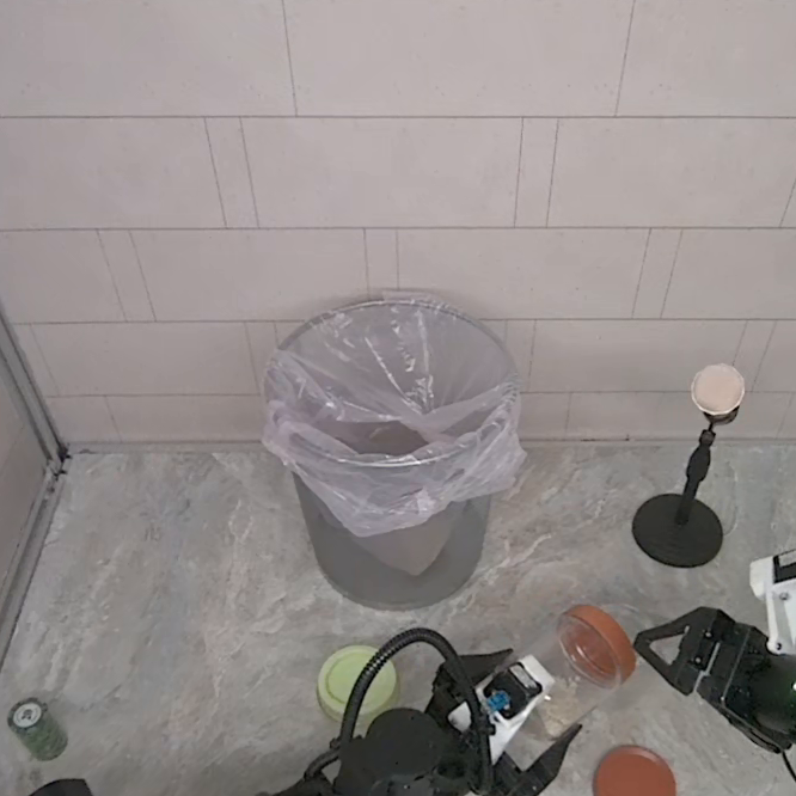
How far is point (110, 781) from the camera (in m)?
0.913
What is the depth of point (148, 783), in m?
0.903
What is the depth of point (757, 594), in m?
0.705
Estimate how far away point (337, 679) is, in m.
0.885
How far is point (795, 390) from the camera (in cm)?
120.8
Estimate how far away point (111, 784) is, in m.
0.912
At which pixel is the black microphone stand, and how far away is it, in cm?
(659, 518), 114.9 cm
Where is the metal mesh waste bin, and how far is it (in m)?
(346, 558), 1.073 m
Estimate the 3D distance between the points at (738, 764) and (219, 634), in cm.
59.5
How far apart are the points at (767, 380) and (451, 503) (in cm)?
56.1
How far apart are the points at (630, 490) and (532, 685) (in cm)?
57.2
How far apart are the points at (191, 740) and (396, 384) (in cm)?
45.3
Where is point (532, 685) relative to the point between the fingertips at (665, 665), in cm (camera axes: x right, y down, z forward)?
-12.1, 0.3, -7.6
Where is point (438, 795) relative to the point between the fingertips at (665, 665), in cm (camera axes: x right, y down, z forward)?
-19.3, 9.1, -6.2
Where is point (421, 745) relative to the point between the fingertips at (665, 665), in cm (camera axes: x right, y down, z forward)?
-20.5, 3.6, -12.2
